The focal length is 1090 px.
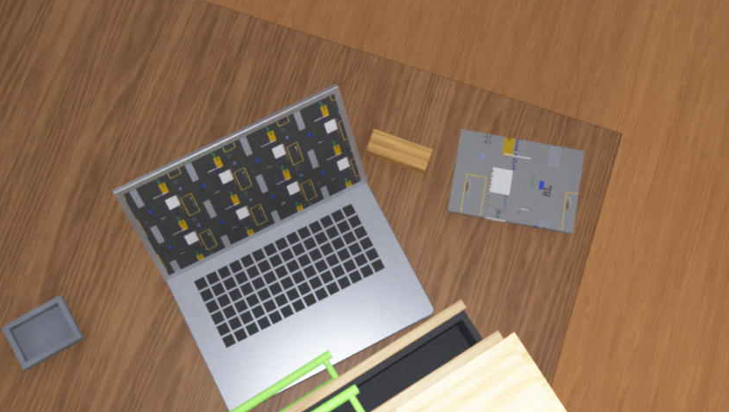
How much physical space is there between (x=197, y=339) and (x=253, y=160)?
0.284m

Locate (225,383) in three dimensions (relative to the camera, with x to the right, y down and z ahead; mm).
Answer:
(-203, 259, 1583)

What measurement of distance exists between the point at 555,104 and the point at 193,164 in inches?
46.72

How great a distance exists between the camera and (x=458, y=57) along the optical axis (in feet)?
8.098

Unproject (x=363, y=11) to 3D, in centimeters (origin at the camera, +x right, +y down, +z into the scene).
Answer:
(-0.3, -44.5, 248.6)

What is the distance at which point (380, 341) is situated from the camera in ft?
5.268

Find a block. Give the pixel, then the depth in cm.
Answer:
[398,151], 166.2 cm

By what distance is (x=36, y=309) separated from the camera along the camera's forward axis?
158.9 cm

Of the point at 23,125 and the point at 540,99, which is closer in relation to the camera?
the point at 23,125

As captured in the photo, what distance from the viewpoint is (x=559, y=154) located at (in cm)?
168.0

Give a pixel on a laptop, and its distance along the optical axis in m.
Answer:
(276, 248), 1.631 m

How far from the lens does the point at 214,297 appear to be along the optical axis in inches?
63.43

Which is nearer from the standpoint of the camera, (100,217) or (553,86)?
(100,217)

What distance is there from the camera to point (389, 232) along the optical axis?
1642 millimetres

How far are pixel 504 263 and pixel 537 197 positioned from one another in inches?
4.52

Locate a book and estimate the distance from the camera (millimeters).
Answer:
[516, 181], 1668 millimeters

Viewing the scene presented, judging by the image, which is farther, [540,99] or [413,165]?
[540,99]

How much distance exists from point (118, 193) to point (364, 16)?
1.152 meters

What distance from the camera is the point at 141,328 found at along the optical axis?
1.609m

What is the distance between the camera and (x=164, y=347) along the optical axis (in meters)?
1.604

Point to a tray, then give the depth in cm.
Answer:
(43,333), 160.0 cm
